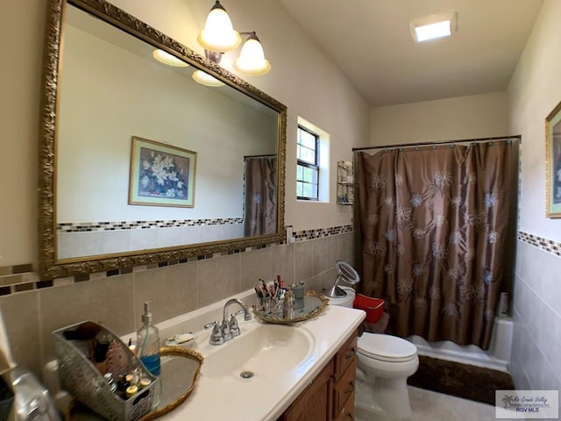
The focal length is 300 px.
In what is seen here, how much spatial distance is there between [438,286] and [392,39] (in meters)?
2.08

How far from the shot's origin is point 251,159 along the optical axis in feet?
5.18

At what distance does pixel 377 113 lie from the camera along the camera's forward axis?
141 inches

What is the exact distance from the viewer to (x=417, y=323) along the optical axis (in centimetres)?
281

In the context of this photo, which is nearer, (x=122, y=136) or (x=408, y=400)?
(x=122, y=136)

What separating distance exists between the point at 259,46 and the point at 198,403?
4.41ft

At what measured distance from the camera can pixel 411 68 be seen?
2.61 metres

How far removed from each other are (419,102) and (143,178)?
3.26 m

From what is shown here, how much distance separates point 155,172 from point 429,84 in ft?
9.30

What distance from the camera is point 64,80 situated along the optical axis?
32.6 inches

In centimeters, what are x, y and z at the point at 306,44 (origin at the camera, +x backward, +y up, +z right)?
(-208, 114, 18)

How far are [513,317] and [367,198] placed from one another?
1.54 meters

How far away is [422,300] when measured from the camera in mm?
2797

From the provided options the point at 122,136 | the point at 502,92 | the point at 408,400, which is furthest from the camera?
the point at 502,92

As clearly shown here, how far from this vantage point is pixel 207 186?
1.32 metres

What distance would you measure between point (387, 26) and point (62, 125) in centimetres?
203

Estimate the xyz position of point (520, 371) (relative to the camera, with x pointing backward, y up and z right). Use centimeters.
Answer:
(-213, -113, 169)

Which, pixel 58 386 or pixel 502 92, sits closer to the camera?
pixel 58 386

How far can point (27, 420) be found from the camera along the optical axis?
0.57 metres

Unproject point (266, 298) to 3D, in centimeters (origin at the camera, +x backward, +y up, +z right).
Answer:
(-142, -41, -7)

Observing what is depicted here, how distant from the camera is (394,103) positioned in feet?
11.3

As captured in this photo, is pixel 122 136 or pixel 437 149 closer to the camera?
pixel 122 136

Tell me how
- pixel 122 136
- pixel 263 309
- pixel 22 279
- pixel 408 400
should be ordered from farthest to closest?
1. pixel 408 400
2. pixel 263 309
3. pixel 122 136
4. pixel 22 279
